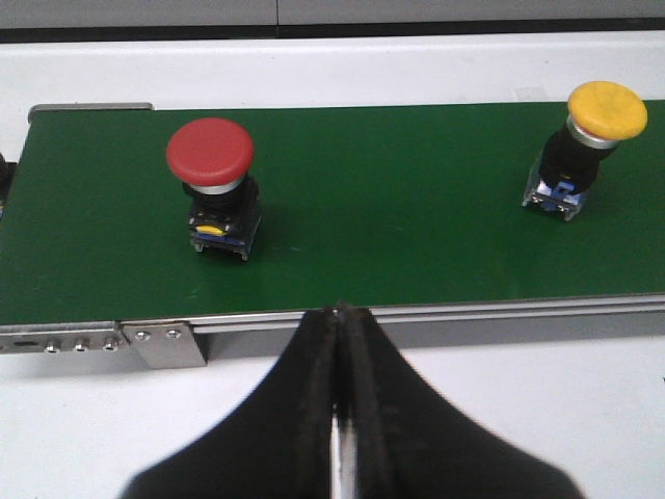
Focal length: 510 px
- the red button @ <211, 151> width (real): 0.039 meters.
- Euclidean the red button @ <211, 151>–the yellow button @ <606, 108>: 0.194 meters.
